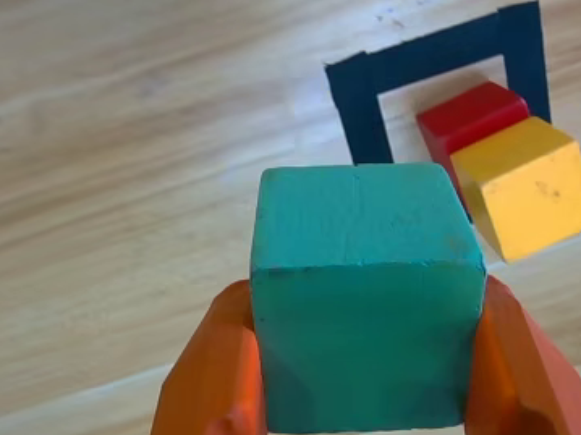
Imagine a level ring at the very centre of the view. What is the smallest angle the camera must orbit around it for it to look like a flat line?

About 66°.

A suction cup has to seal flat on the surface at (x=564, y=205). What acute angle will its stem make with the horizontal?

About 89°.

